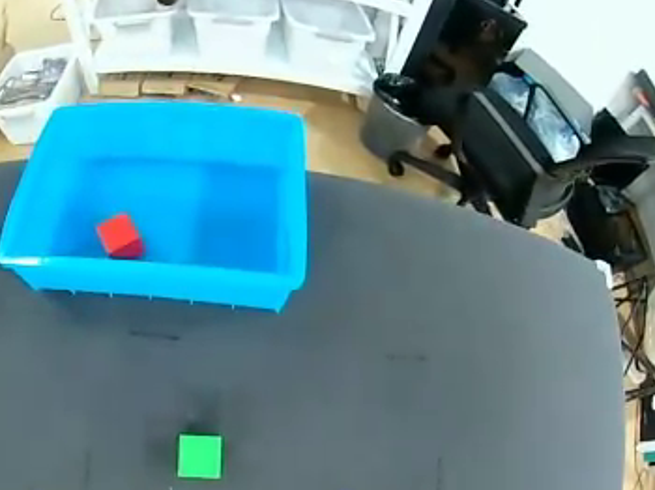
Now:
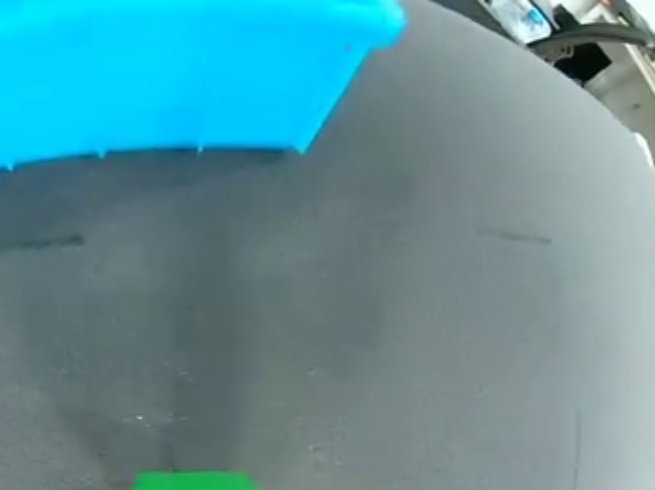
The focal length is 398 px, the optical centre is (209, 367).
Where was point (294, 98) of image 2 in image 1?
[271, 297]
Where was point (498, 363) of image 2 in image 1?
[367, 421]
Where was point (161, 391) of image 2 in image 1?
[202, 406]
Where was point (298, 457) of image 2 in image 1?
[253, 443]
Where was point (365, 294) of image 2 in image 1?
[294, 380]
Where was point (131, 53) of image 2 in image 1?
[210, 281]
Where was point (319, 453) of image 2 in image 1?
[262, 443]
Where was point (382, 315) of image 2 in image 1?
[301, 390]
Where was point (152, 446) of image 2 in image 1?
[194, 427]
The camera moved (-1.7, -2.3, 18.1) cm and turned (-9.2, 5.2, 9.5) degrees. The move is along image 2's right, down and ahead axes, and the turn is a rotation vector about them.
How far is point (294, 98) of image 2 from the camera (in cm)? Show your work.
In image 1: (271, 297)
Lens distortion: too large to triangulate
Depth by eye ≈ 9.3 cm
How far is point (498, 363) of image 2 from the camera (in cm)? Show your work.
In image 1: (367, 421)
Lens distortion: too large to triangulate
Depth by eye ≈ 13.0 cm
